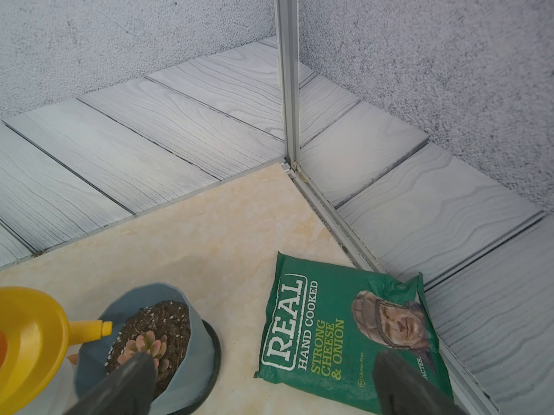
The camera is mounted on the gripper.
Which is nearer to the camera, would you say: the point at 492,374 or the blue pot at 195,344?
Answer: In the comparison between the point at 492,374 and the blue pot at 195,344, the closer to the camera is the blue pot at 195,344.
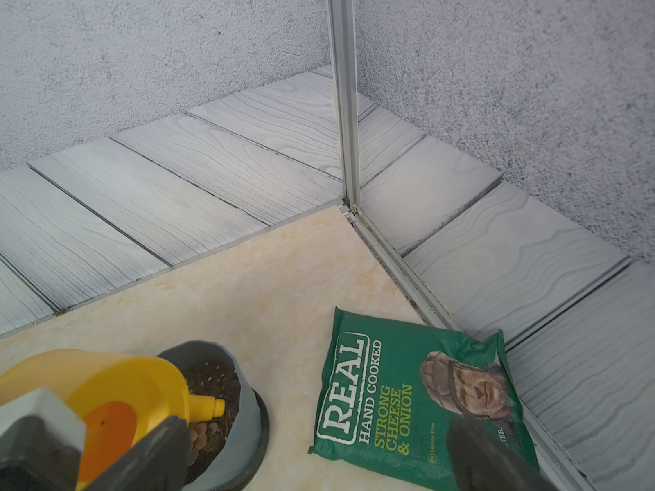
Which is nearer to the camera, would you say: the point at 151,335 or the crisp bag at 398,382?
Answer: In the comparison between the point at 151,335 and the crisp bag at 398,382, the closer to the camera is the crisp bag at 398,382.
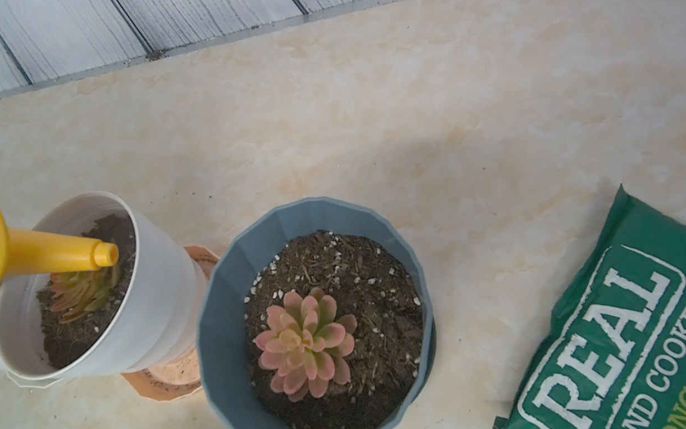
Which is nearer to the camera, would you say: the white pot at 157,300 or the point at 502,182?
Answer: In the comparison between the white pot at 157,300 and the point at 502,182, the closer to the camera is the white pot at 157,300.
